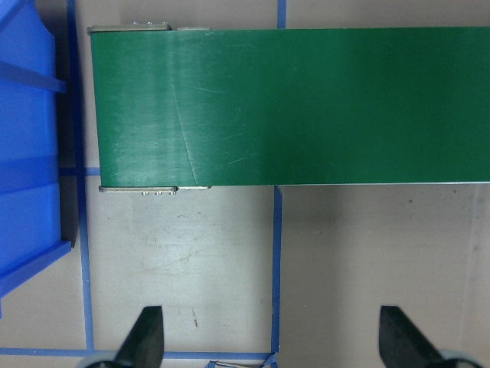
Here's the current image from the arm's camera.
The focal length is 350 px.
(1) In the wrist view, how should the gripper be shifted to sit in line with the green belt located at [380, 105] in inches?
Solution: Right by 4.6 in, up by 4.5 in.
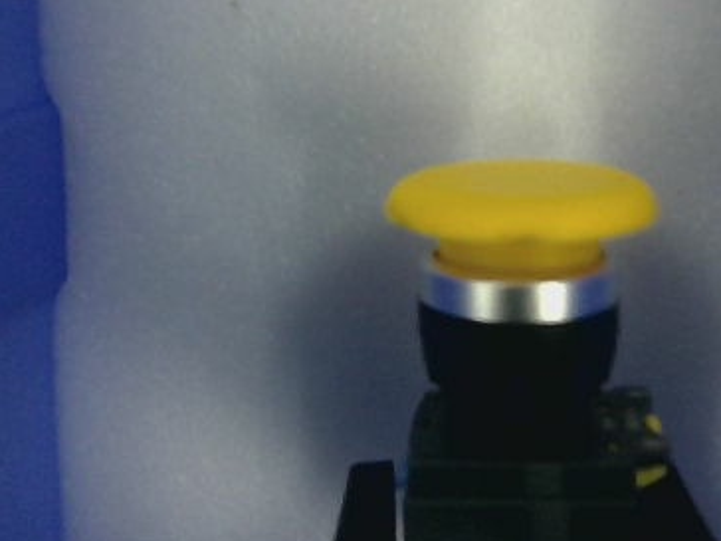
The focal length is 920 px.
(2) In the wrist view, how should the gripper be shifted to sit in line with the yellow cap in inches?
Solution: Left by 0.1 in, up by 2.2 in.
